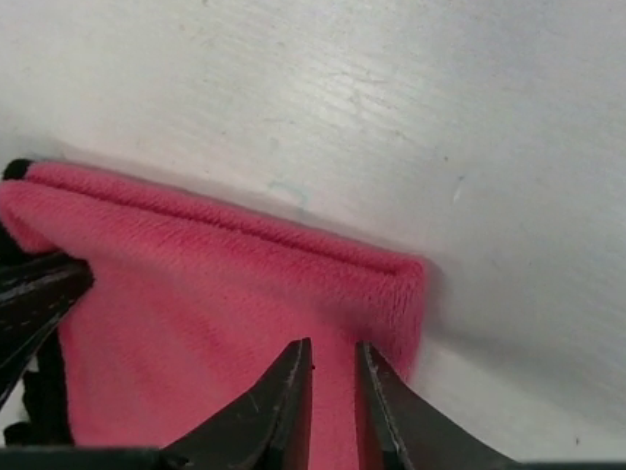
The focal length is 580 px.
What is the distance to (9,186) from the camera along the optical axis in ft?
0.621

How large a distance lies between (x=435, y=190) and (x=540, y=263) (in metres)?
0.032

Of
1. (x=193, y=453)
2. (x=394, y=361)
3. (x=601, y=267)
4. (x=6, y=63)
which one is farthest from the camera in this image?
(x=6, y=63)

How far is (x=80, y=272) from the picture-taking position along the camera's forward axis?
0.199 meters

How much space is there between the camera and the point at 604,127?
4.82 inches

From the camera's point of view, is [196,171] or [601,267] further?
[196,171]

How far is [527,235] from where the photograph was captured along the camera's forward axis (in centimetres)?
13.8

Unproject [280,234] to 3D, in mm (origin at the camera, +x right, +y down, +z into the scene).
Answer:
(-9, 0, 166)

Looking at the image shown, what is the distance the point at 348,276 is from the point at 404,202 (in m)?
0.025

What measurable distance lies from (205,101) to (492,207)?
3.30 inches

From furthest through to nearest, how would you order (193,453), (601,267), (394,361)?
(394,361) > (601,267) > (193,453)

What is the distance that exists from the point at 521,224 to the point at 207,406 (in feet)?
0.415

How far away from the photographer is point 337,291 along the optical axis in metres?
0.157

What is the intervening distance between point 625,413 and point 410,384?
59 mm

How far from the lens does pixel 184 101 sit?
0.552ft

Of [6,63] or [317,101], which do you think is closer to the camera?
[317,101]

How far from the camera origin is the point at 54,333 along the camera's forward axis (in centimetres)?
22.1

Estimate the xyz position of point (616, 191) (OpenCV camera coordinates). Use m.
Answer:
(0.068, -0.010, 0.126)

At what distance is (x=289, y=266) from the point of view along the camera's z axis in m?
0.163

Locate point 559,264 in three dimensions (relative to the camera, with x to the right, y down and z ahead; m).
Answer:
(0.060, 0.007, 0.138)

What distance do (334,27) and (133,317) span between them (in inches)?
4.75

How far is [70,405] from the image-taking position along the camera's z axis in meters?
0.232
